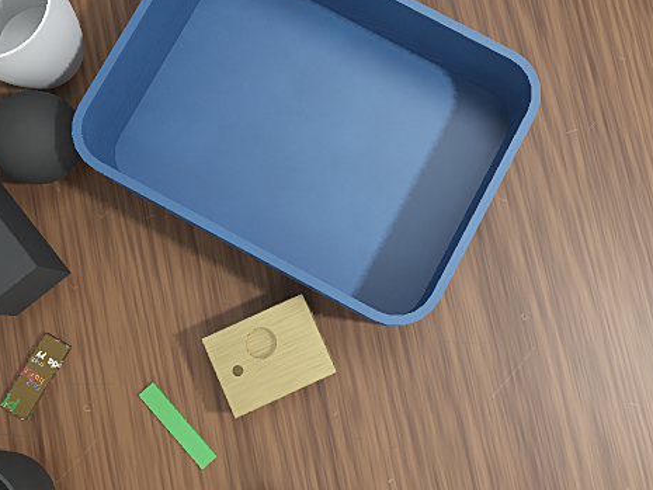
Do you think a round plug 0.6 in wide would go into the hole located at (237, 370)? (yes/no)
No
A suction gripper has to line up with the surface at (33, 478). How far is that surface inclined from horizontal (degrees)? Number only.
84
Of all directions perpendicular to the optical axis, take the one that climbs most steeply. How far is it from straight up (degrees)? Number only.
84
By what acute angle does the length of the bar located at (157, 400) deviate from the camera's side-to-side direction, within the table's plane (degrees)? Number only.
48
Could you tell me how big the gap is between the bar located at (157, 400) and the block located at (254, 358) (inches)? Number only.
1.1
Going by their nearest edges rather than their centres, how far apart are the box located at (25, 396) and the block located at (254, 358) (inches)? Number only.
3.5
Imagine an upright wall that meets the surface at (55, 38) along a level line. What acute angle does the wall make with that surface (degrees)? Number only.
1
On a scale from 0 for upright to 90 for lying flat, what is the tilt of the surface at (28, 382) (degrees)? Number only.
90
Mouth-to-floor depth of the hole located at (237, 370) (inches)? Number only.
0.4
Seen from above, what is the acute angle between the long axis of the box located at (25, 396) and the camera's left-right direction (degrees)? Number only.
60
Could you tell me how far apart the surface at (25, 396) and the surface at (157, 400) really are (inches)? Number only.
3.2
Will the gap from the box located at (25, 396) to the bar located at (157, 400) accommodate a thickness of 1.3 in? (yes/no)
Yes
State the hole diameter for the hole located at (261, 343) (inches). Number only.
0.7
